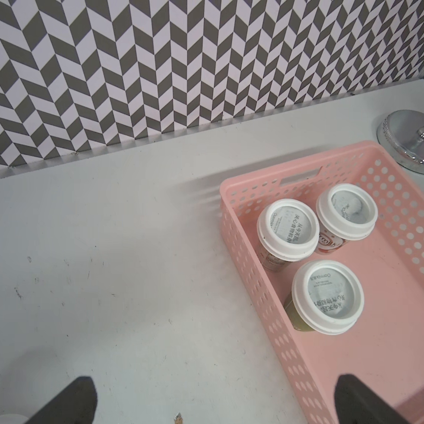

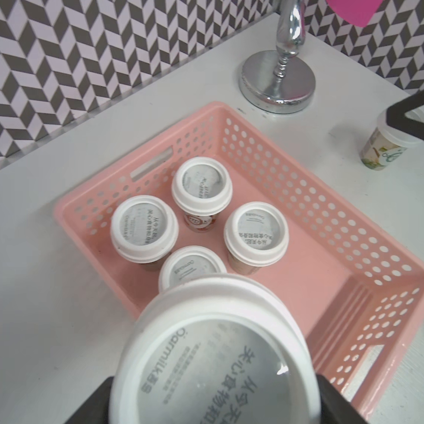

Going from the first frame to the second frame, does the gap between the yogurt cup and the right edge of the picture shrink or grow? grow
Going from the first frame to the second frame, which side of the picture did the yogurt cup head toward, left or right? left
